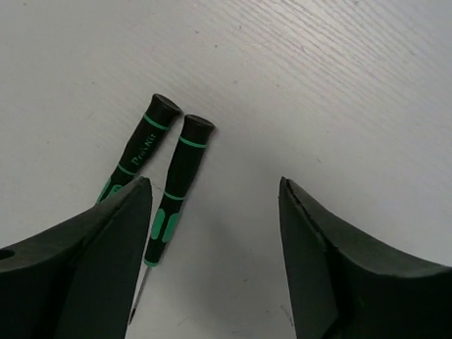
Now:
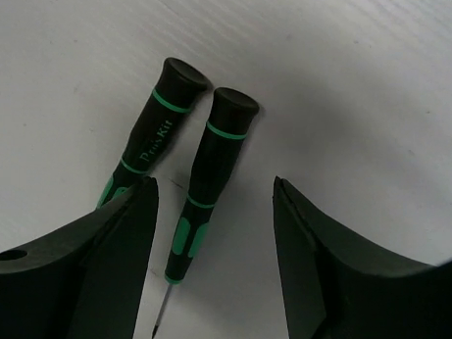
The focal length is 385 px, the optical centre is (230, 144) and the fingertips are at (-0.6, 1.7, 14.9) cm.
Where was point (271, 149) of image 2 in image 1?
[224, 157]
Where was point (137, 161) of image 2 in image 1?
[129, 164]
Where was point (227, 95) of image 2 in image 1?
[194, 118]
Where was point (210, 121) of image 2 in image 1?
[182, 136]
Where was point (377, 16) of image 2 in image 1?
[290, 69]
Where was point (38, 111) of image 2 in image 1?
[60, 131]
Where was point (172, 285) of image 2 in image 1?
[149, 268]
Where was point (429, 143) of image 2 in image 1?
[330, 153]
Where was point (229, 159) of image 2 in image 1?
[195, 162]
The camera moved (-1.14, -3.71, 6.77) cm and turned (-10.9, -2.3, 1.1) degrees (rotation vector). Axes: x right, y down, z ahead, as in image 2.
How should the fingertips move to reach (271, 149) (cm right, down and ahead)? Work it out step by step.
Match in image 1: (224, 157)
Lens distortion: small
Without the rotation = (224, 157) rotated by (10.9, 2.3, -1.1) degrees = (239, 83)
Disparity in y = 83 - 149 = -66 px
Pixels from centre = 83 - 144 = -61 px
Depth = (focal length * move down - pixels from centre * move ahead) / disparity = (385 * (-3.71) - (-61) * 6.77) / (-66) = (-1428.35 - (-412.97)) / (-66) = -1015.38 / (-66) = 15.4 cm
Right of the camera = (x - centre x) * depth / focal length = (271 - 230) * 15.4 / 385 = 1.6 cm
Down from the camera = (y - centre y) * depth / focal length = (149 - 144) * 15.4 / 385 = 0.2 cm
From the fingertips = (right, down, depth) - fingertips = (1.6, 0.2, 15.4) - (-0.6, 1.7, 14.9) = (2.2, -1.5, 0.5) cm
Between the fingers? maybe
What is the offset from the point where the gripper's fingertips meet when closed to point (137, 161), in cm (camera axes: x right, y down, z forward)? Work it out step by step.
Match in image 1: (129, 164)
Lens distortion: small
Without the rotation = (129, 164) rotated by (10.9, 2.3, -1.1) degrees = (144, 92)
Disparity in y = 92 - 161 = -69 px
Pixels from centre = 92 - 144 = -52 px
Depth = (focal length * move down - pixels from centre * move ahead) / disparity = (385 * (-3.71) - (-52) * 6.77) / (-69) = (-1428.35 - (-352.04)) / (-69) = -1076.31 / (-69) = 15.6 cm
Right of the camera = (x - centre x) * depth / focal length = (137 - 230) * 15.6 / 385 = -3.8 cm
Down from the camera = (y - centre y) * depth / focal length = (161 - 144) * 15.6 / 385 = 0.7 cm
From the fingertips = (right, down, depth) - fingertips = (-3.8, 0.7, 15.6) - (-0.6, 1.7, 14.9) = (-3.2, -1.0, 0.7) cm
Between the fingers? maybe
